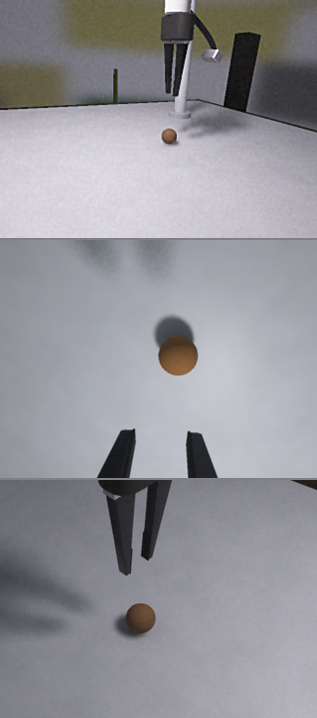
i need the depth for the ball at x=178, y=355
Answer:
Its depth is about 19.1 cm.
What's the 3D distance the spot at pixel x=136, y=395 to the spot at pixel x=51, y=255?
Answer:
Estimated: 17.1 cm.
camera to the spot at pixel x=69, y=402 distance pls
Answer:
It's about 28.2 cm away.
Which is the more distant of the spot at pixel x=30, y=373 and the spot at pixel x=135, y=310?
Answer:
The spot at pixel x=30, y=373 lies farther out.
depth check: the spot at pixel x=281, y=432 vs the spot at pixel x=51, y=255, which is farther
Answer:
The spot at pixel x=281, y=432 is the farther one.
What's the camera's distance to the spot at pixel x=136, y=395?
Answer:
It's about 26.5 cm away.
